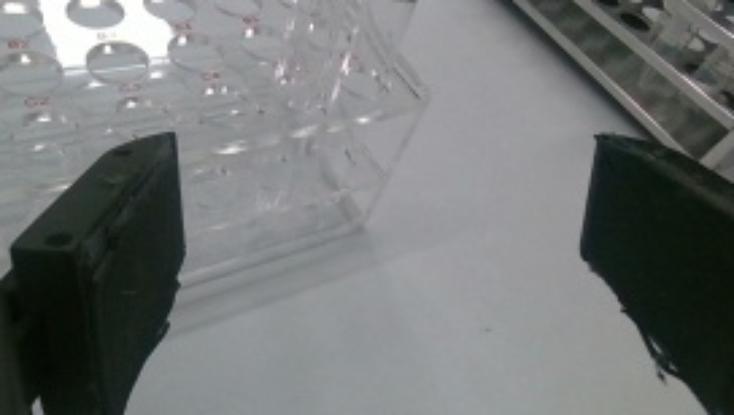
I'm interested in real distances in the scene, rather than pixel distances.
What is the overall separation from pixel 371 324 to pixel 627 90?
8.79 inches

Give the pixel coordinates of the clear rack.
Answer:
[22,92]

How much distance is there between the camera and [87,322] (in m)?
0.064

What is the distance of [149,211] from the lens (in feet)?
0.259

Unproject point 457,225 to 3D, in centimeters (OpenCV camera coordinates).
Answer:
(3.9, 0.7, 26.1)

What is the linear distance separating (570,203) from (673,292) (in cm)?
21.4

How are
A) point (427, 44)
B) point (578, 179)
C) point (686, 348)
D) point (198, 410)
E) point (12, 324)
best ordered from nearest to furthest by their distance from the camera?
point (12, 324)
point (686, 348)
point (198, 410)
point (578, 179)
point (427, 44)

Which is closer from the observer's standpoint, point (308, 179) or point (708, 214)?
point (708, 214)

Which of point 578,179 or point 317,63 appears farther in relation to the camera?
point 578,179

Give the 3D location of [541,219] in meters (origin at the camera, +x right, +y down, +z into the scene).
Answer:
(0.080, 0.005, 0.278)

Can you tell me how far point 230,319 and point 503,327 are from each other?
0.343ft

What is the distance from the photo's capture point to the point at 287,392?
192 mm

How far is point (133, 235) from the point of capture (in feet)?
0.241

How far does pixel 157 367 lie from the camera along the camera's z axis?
18.4 cm

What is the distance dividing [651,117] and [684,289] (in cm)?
28.2

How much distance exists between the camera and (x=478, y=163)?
0.953 ft

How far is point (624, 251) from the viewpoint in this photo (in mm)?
96

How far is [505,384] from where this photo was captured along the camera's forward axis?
0.720 feet
